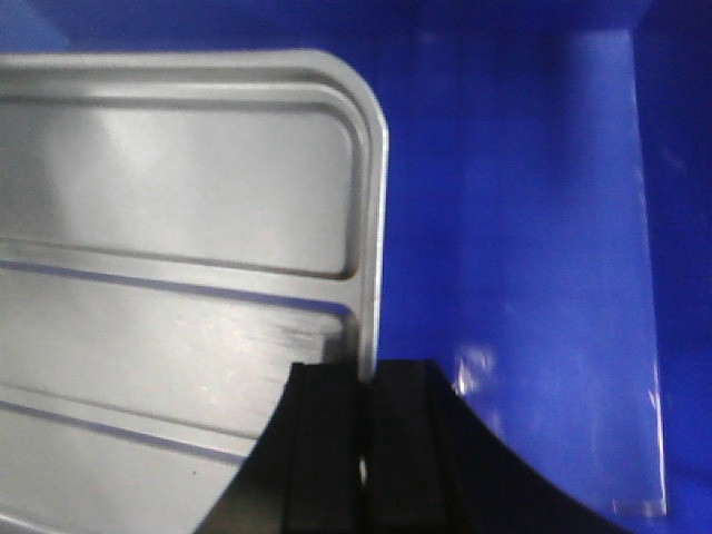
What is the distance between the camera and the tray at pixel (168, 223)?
15.3 cm
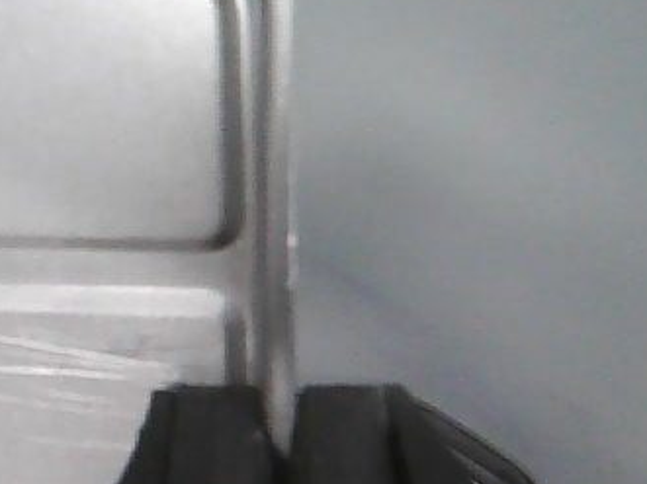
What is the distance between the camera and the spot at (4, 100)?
11.6 cm
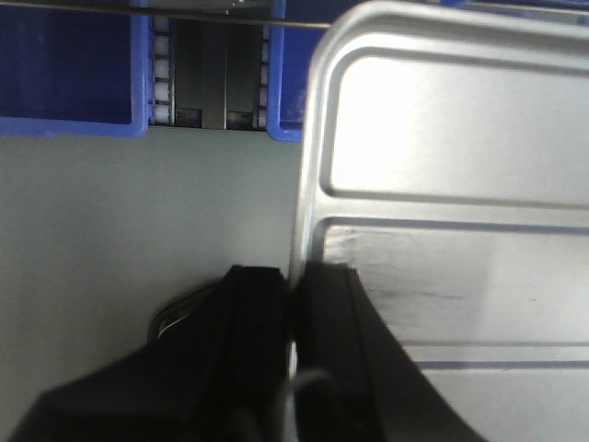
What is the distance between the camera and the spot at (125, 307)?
94.7 cm
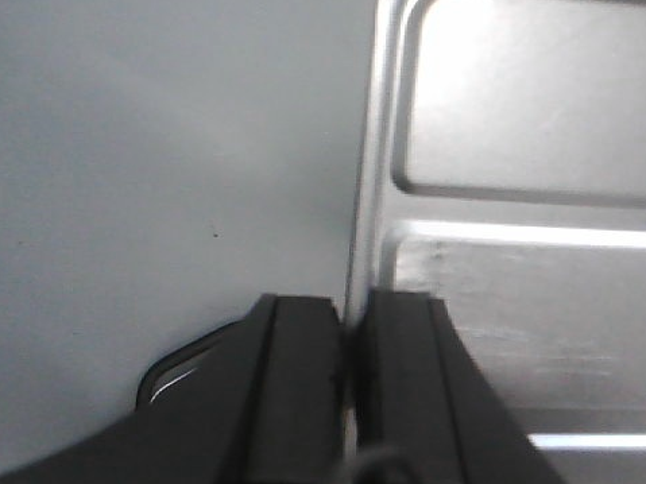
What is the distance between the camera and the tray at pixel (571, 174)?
13.8 cm
